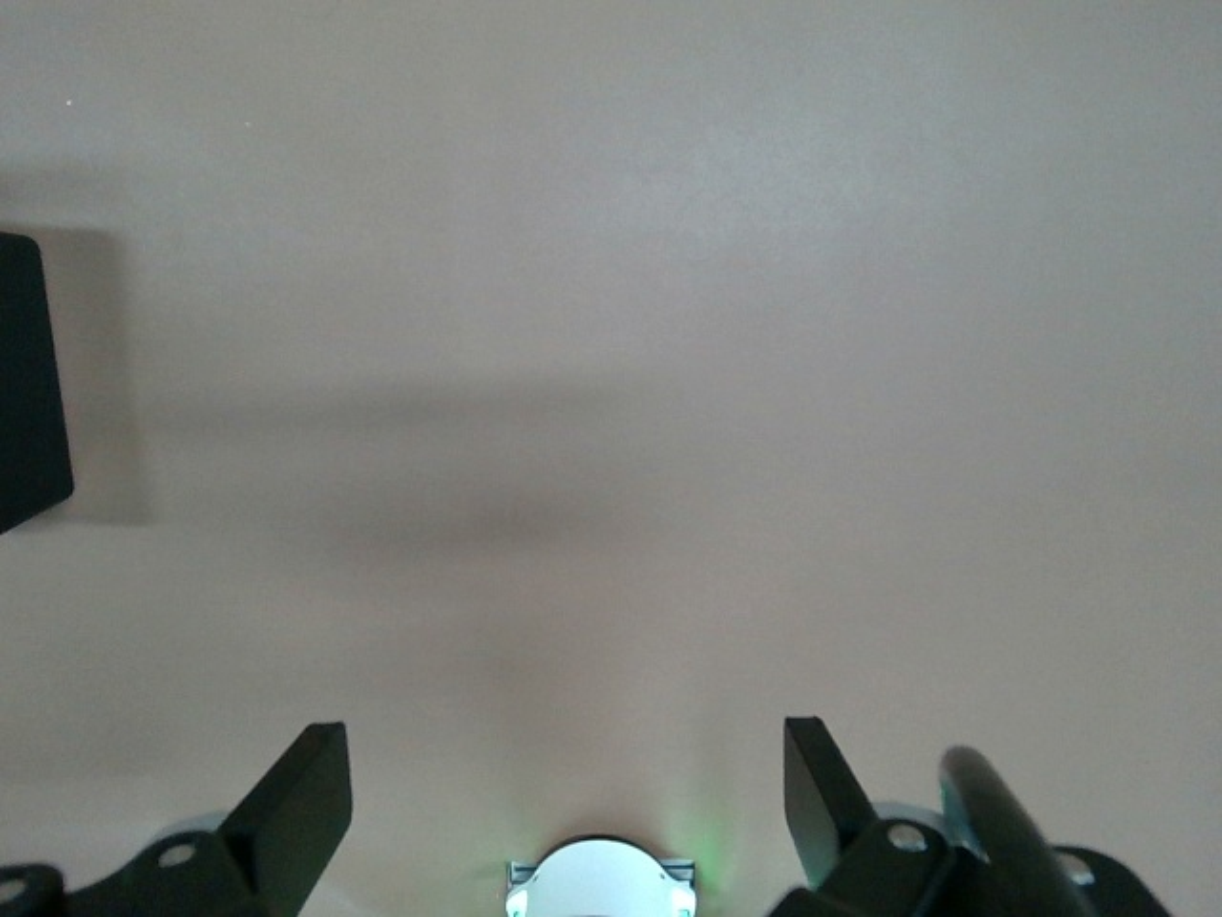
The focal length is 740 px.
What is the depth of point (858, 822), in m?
0.114
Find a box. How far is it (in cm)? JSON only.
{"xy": [29, 383], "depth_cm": 57.5}
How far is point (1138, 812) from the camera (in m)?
0.704
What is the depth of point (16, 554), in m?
0.669
